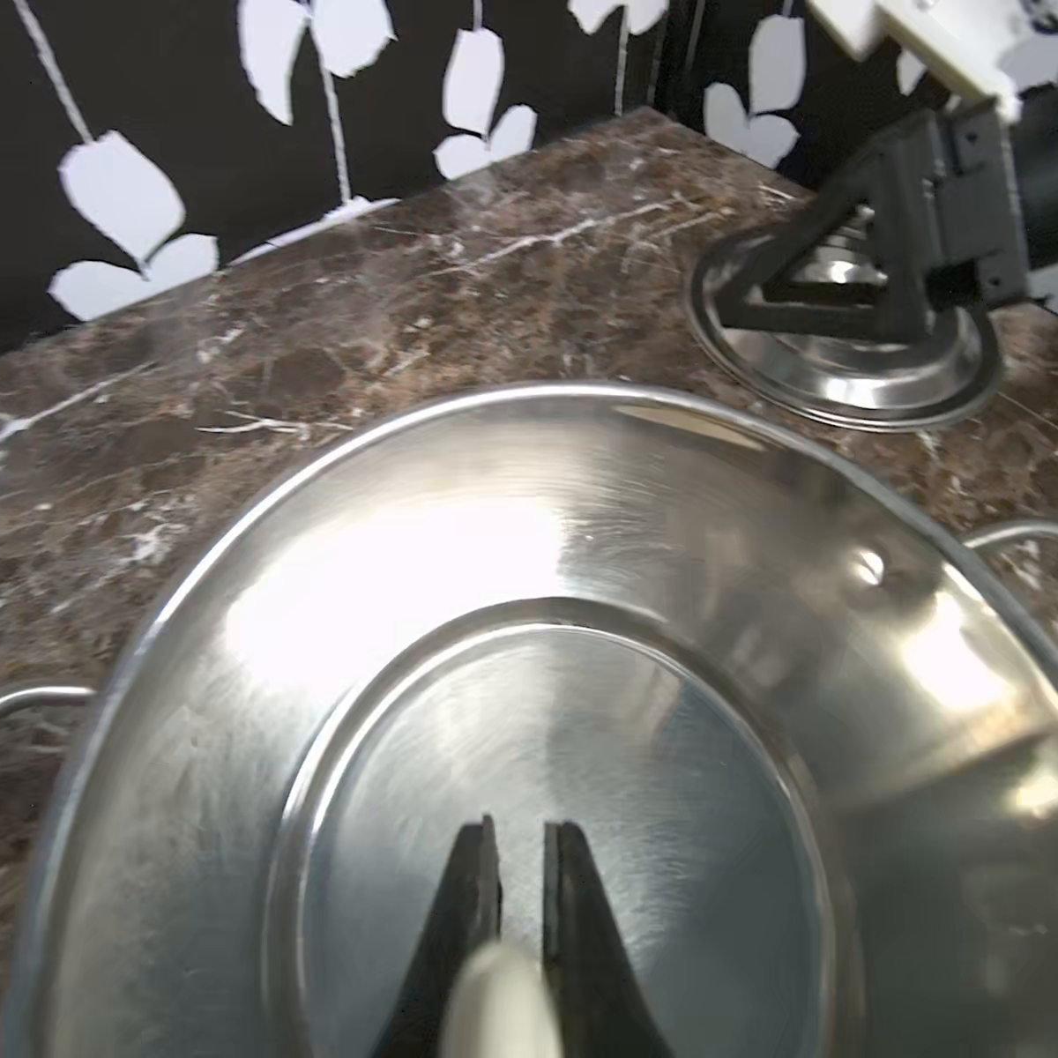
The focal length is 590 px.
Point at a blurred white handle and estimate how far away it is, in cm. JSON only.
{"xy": [496, 997], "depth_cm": 6.1}
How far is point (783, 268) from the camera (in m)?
0.229
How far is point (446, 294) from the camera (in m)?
0.527
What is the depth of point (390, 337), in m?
0.492
